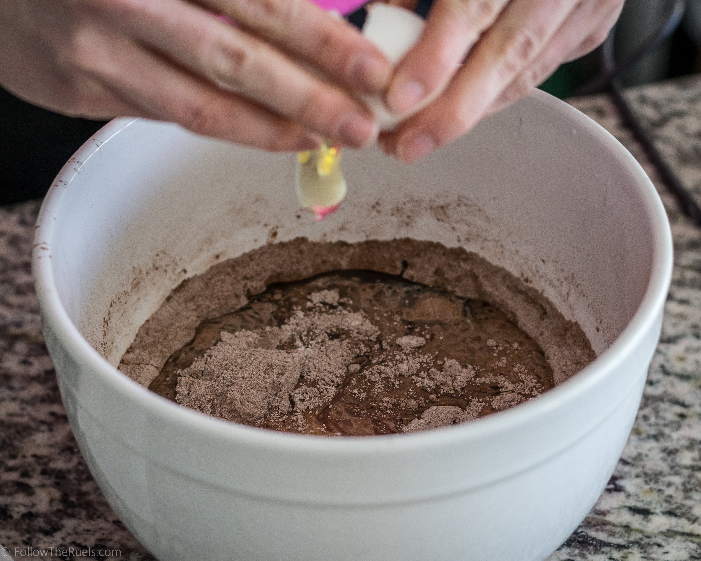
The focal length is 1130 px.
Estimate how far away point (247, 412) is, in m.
0.441
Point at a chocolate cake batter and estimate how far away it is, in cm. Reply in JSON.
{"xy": [369, 352], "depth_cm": 47.4}
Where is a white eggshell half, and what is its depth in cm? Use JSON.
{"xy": [393, 47], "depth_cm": 34.8}
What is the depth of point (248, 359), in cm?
46.6
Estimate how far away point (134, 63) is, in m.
0.324
